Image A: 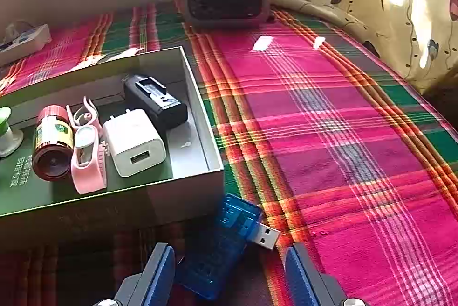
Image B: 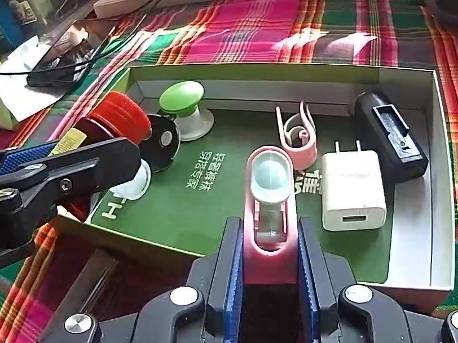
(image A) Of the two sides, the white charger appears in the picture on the left.
